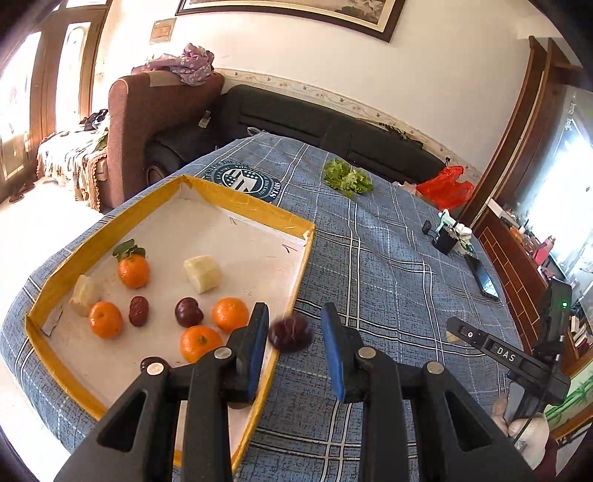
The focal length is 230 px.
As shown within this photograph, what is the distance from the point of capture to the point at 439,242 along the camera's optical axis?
0.475 meters

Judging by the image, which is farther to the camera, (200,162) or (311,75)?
(311,75)

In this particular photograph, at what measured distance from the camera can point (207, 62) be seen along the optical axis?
3.167ft

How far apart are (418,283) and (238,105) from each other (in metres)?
1.590

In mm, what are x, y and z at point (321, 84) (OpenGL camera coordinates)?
(196, 1221, -1361)

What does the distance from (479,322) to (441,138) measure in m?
1.665

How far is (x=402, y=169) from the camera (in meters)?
1.407

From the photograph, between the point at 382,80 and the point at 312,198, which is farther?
the point at 382,80

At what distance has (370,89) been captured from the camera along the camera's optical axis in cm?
130.5

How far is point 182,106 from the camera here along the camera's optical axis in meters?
1.110

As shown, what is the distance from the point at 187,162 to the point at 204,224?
40.89 inches

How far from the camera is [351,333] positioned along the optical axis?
8.9 centimetres

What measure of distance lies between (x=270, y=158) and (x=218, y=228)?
31.5 centimetres

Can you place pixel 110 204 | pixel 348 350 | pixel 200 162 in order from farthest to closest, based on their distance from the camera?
pixel 110 204
pixel 200 162
pixel 348 350

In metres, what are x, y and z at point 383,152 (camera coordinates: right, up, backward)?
(0.602, 0.662, -1.381)

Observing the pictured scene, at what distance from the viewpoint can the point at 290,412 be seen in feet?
0.539

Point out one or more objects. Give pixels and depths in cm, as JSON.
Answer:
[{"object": "yellow-rimmed white tray", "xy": [237, 202], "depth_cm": 32.6}, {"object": "blurred dark red fruit", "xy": [290, 332], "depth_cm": 12.1}, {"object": "phone", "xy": [486, 278], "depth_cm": 43.6}, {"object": "red plastic bag", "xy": [447, 187], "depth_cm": 104.3}]

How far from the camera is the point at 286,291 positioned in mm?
266
